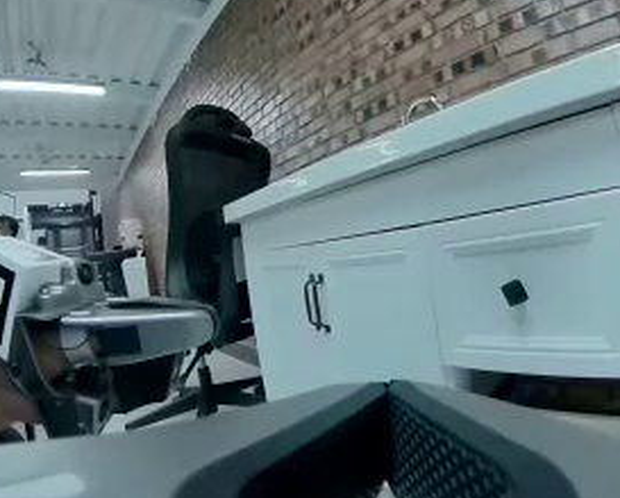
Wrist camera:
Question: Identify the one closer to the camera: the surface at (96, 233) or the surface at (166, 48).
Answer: surface at (166, 48)

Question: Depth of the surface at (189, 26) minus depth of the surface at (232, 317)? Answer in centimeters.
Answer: 170.2

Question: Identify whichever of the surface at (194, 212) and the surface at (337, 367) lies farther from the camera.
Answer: surface at (194, 212)

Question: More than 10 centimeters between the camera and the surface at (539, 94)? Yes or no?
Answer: Yes.

